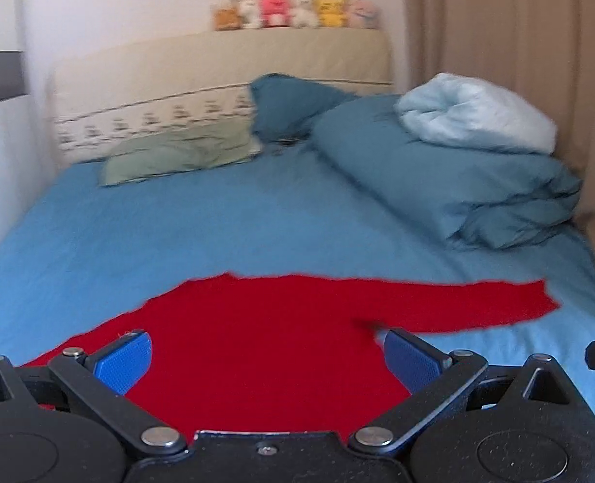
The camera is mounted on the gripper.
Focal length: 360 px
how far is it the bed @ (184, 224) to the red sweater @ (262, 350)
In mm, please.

528

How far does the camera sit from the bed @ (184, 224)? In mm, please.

934

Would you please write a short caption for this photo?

A red garment spread out on a bed

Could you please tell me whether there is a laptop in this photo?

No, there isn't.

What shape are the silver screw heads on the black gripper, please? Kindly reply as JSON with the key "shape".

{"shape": "round"}

